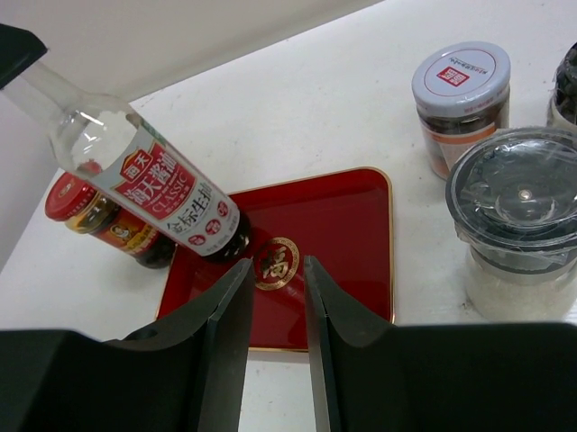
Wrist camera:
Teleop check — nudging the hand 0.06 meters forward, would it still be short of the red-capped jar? yes
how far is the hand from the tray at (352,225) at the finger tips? 0.190 meters
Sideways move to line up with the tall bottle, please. left: 0.101 meters
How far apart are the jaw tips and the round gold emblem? 0.200 meters
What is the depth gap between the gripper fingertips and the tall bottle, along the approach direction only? 0.119 meters
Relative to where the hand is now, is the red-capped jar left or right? left
